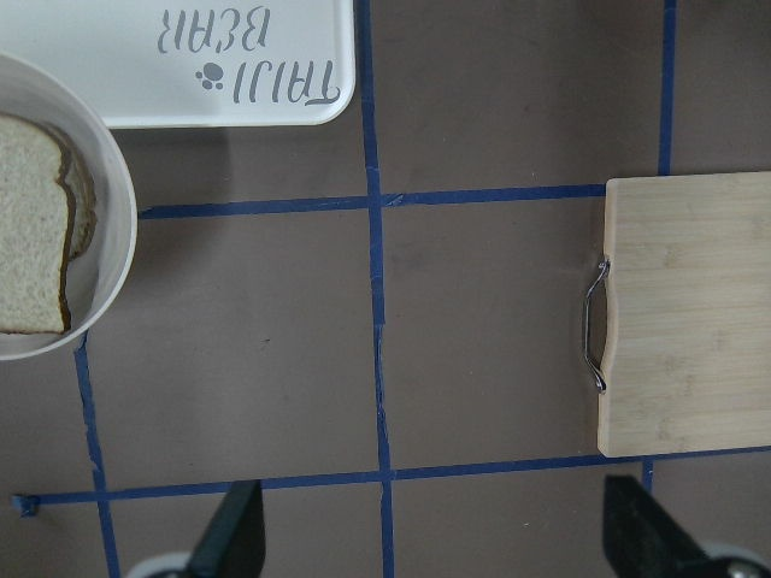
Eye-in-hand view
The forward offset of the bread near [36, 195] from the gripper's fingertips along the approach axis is 7.5 in.
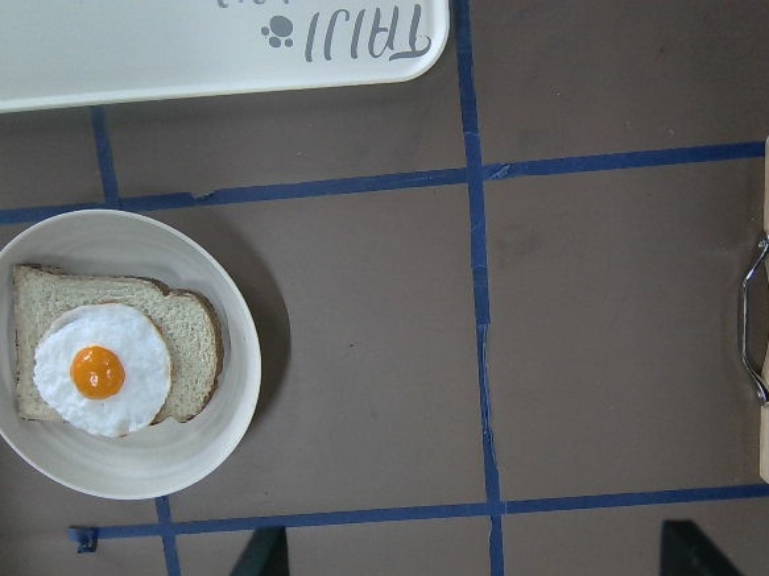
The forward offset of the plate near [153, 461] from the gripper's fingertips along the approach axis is 10.6 in.
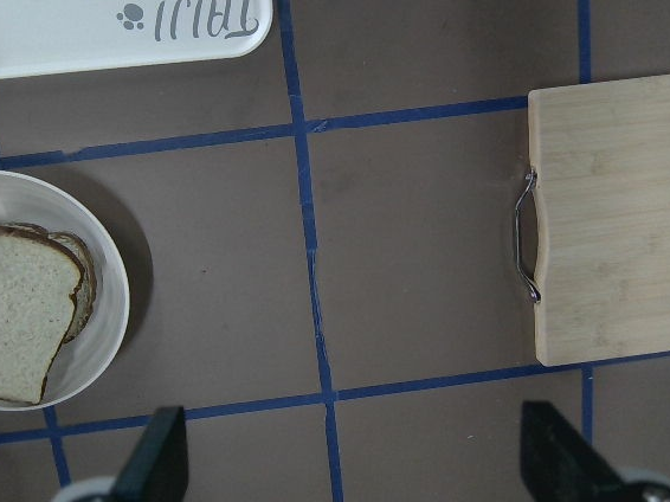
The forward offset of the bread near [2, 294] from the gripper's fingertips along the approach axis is 10.0 in.
